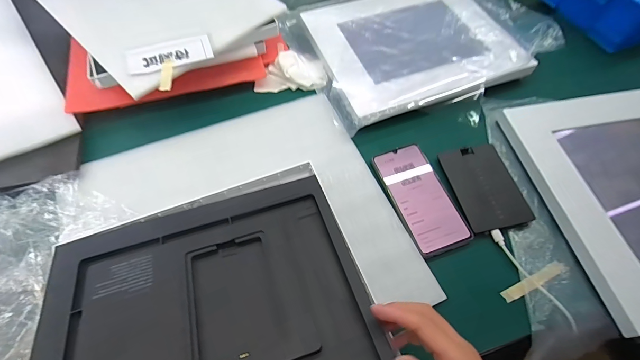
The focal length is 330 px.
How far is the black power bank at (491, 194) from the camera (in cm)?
43.6
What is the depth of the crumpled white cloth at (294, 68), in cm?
52.6
